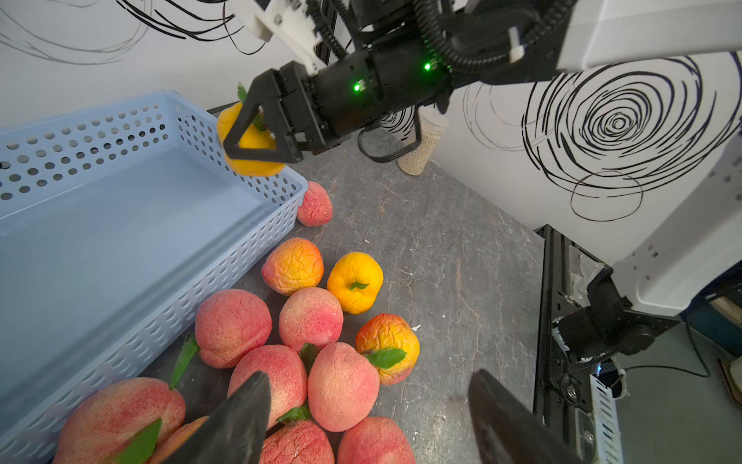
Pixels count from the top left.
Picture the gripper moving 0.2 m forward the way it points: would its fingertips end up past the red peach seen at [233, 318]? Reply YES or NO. YES
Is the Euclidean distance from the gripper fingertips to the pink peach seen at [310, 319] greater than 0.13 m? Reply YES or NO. YES
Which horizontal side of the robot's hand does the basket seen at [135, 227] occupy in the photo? left
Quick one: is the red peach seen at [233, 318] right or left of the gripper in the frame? left
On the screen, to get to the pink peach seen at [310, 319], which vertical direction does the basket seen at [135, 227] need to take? down
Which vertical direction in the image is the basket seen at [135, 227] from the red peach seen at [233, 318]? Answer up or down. up
